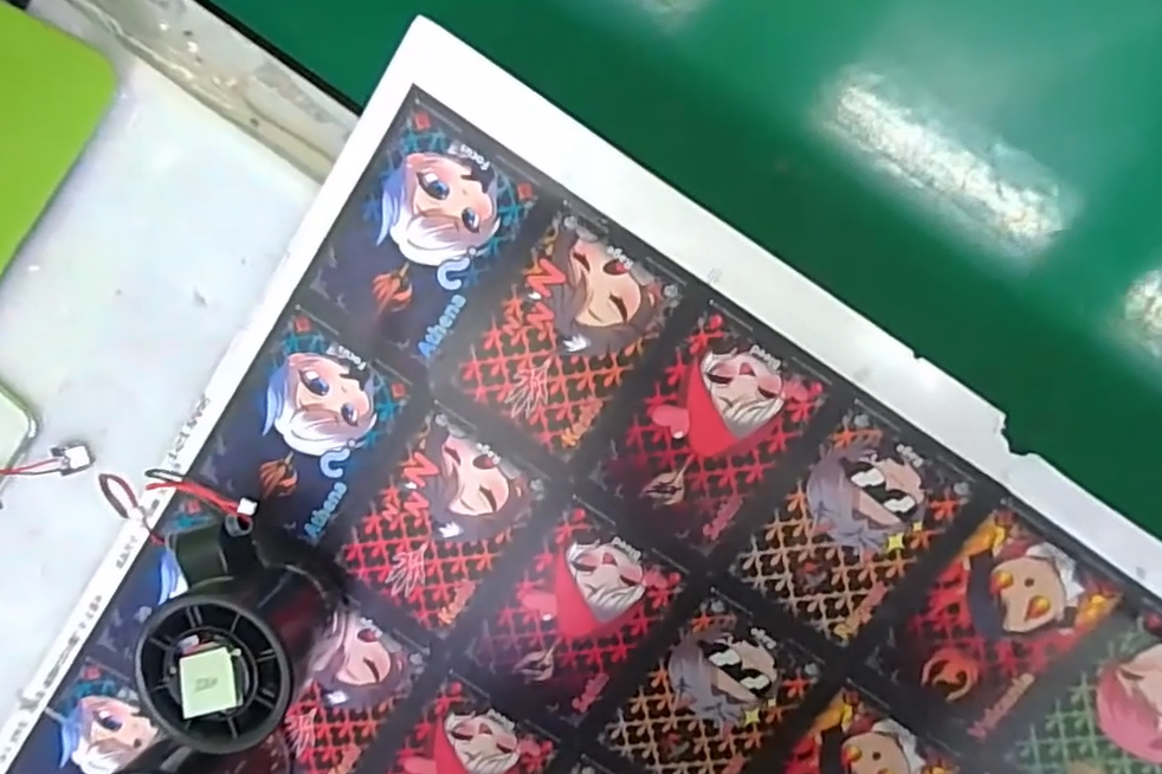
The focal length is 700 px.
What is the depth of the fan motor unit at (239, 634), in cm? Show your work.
Edge pixels: (279, 528), (174, 739)
Actual size ≈ 9.1 cm
Size in pixels = √((279 − 174)² + (739 − 528)²) = 236 px
Distance = focal length × actual size ÷ size in pixels = 700 × 9.1 ÷ 236 = 27.0 cm
